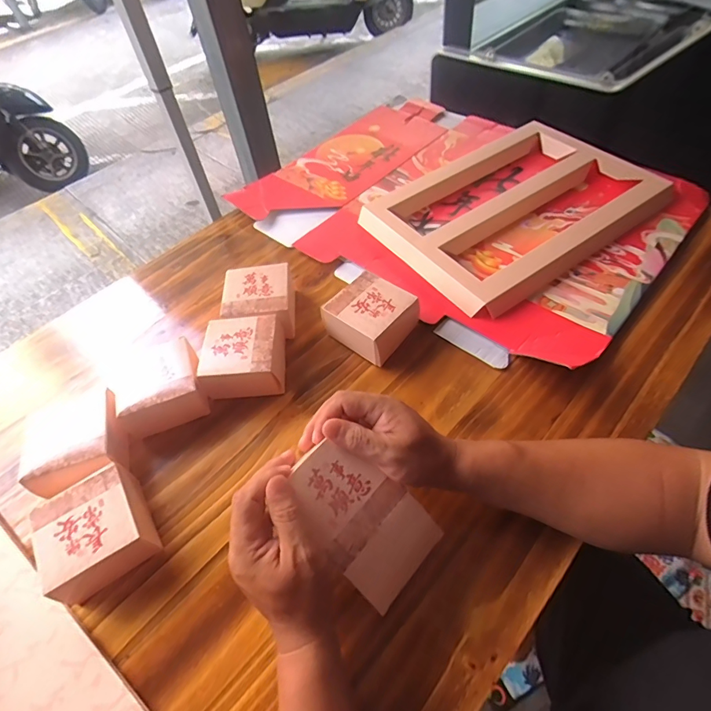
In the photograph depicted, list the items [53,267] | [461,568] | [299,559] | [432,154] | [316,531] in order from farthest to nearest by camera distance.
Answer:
[53,267] → [432,154] → [461,568] → [316,531] → [299,559]

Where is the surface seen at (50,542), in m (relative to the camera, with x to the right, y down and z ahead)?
(-0.275, 0.169, 0.387)

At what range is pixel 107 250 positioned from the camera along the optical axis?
206.0 centimetres

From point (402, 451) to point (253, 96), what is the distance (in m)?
1.031

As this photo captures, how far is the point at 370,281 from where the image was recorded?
55.3 centimetres

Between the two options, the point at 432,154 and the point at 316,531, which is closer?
the point at 316,531

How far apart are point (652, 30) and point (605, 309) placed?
1.603 metres

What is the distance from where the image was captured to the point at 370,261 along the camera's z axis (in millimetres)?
646

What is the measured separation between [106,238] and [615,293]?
7.485 ft

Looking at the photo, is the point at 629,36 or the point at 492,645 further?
the point at 629,36

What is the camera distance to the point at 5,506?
1.541 ft

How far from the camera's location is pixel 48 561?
14.87 inches

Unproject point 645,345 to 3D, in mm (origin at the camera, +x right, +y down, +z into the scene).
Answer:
(352, -12, 523)

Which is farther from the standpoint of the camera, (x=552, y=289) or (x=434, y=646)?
(x=552, y=289)

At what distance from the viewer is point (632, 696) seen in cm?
36.2

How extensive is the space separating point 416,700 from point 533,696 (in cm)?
81.2

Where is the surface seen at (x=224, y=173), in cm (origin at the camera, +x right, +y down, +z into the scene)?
(-73.3, -102.2, 241.4)

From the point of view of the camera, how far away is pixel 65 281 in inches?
76.45

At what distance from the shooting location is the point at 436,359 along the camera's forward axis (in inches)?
21.33

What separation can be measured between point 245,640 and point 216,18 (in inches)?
43.60

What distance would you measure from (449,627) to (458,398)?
0.230 metres

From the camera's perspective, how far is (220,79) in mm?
1003

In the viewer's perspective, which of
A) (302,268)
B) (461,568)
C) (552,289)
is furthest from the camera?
(302,268)
